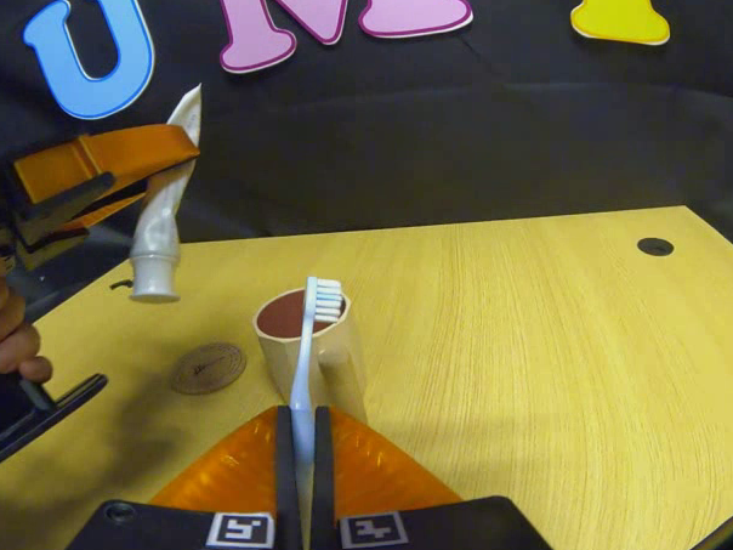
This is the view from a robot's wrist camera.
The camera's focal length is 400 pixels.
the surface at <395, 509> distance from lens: 3 in.
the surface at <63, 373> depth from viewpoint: 15 in.
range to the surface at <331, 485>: 4 in.
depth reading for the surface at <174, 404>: 13 in.
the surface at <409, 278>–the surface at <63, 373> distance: 19 in.
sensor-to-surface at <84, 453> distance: 10 in.
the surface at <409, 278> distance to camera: 19 in.
